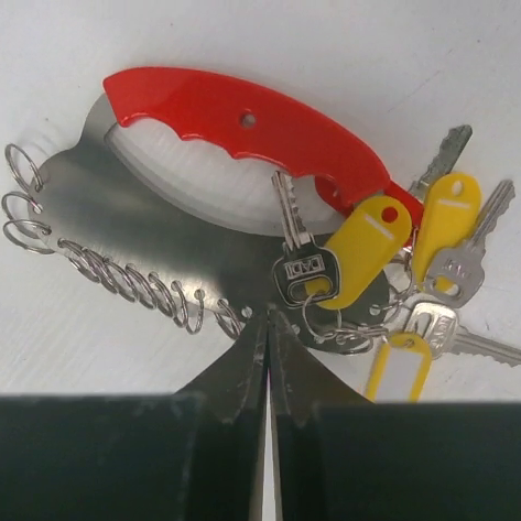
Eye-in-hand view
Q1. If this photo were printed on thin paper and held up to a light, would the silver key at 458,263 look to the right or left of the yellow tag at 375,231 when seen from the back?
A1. Left.

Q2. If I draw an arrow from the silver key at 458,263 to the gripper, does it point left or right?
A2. Left.

